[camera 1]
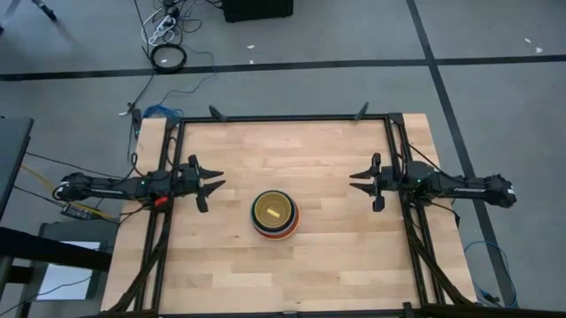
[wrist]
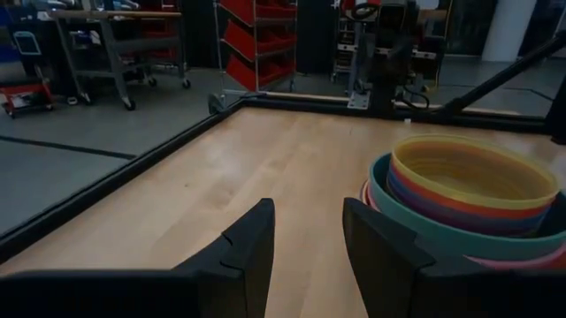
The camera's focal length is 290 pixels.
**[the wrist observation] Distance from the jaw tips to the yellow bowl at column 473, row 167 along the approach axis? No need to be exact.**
around 168 mm

